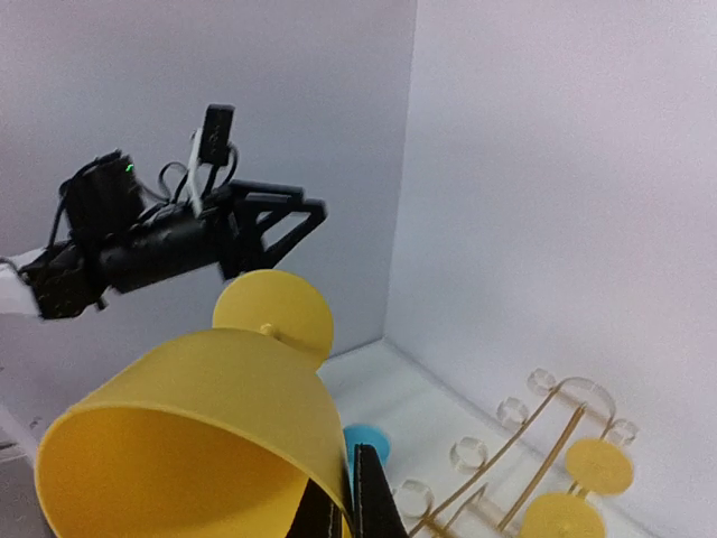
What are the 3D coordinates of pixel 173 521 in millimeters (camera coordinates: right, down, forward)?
(-61, 87, 104)

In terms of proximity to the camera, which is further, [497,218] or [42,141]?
[497,218]

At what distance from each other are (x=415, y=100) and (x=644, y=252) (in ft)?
1.848

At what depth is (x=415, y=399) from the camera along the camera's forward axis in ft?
2.701

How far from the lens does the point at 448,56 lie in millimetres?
688

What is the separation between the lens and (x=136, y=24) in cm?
43.9

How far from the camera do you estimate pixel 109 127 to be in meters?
0.482

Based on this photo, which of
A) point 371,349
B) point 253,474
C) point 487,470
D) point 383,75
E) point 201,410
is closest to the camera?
point 201,410

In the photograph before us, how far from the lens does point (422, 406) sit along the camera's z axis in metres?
0.807

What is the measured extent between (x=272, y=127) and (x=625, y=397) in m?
0.789

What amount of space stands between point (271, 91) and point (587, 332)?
2.283ft

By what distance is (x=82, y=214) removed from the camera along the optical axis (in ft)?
0.902

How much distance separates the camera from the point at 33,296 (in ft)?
0.923

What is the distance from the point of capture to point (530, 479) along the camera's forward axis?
609 millimetres

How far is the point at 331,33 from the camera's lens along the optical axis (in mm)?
632

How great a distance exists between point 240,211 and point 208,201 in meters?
0.044

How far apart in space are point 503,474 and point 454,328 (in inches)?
13.41

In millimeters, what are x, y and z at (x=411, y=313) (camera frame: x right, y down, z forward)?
(151, 108, 946)

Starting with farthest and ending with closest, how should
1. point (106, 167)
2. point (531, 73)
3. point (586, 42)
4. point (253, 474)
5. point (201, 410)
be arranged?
point (531, 73) → point (586, 42) → point (106, 167) → point (253, 474) → point (201, 410)

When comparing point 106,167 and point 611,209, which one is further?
point 611,209

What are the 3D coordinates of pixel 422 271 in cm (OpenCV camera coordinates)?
(16.8, 0.5, 88.7)

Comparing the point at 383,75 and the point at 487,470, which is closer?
the point at 487,470

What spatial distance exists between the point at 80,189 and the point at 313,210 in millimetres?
205
